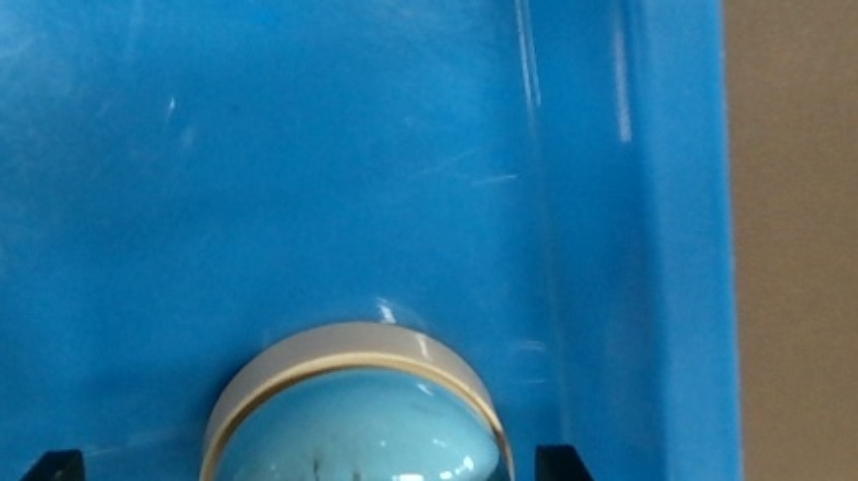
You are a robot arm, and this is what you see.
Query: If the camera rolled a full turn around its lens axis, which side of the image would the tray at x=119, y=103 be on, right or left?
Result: left
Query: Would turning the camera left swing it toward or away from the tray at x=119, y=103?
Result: toward
